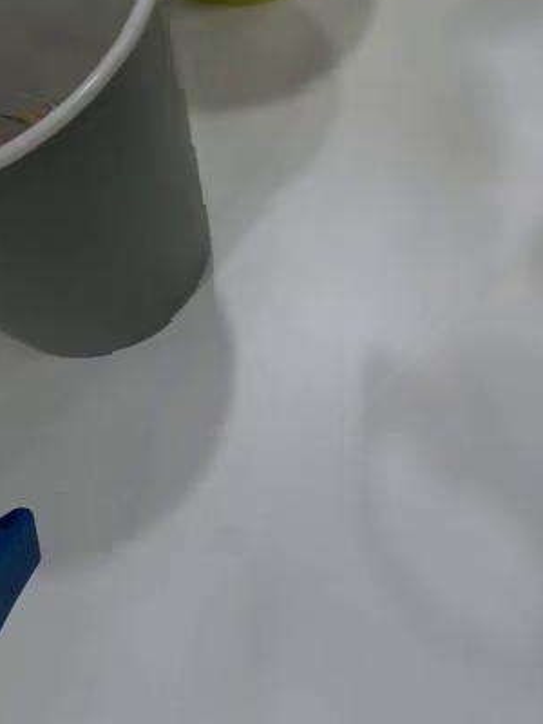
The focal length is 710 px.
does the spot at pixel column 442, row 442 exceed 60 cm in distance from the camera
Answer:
no
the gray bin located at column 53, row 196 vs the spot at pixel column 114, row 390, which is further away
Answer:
The spot at pixel column 114, row 390 is the more distant one.
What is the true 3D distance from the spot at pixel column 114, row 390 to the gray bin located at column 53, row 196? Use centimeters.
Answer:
19.8 cm
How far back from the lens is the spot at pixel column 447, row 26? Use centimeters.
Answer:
Maybe 50.2 cm.
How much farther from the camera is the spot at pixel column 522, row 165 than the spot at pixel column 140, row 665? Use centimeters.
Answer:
About 6.5 cm.
